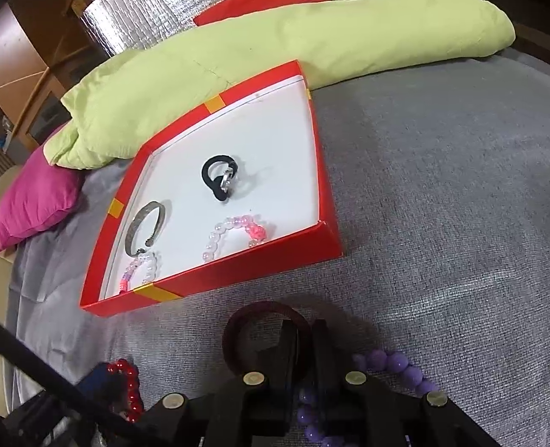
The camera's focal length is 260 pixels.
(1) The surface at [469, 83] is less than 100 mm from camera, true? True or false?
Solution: False.
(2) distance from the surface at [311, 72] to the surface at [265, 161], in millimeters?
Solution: 160 mm.
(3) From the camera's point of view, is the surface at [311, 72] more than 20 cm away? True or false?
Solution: True.
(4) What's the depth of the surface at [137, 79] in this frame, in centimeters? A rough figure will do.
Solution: 31 cm.
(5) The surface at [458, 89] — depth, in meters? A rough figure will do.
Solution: 0.20 m.
